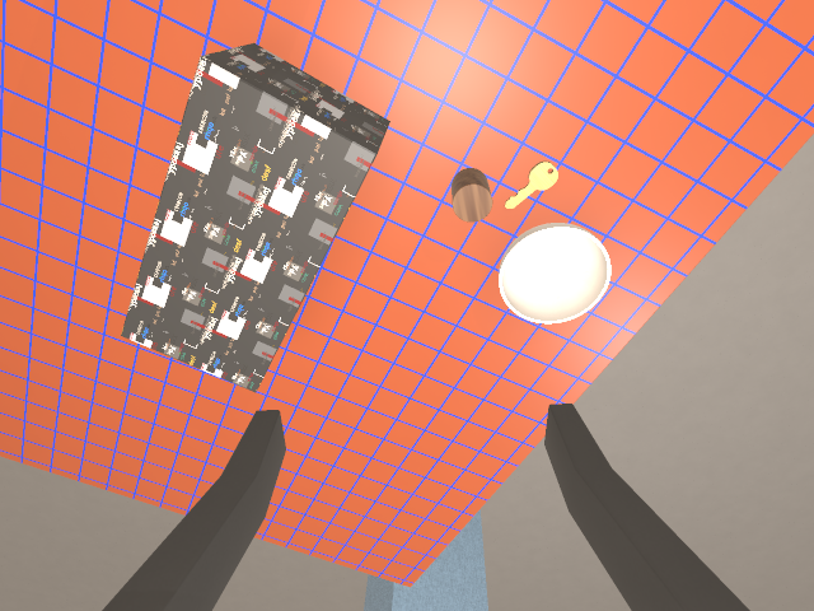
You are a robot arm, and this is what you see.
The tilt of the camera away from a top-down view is 32°.
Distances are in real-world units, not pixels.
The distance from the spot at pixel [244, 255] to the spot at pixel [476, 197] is 6.0 in.
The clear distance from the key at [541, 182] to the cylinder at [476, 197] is 0.6 in.
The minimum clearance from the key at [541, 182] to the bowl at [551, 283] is 0.8 in.
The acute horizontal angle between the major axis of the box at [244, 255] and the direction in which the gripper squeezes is 60°.
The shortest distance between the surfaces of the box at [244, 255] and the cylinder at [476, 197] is 2.3 in.
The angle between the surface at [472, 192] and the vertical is 89°.
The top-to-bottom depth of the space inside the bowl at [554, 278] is 0.9 in.
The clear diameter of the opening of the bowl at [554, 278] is 3.0 in.
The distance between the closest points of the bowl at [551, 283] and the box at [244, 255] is 4.5 in.
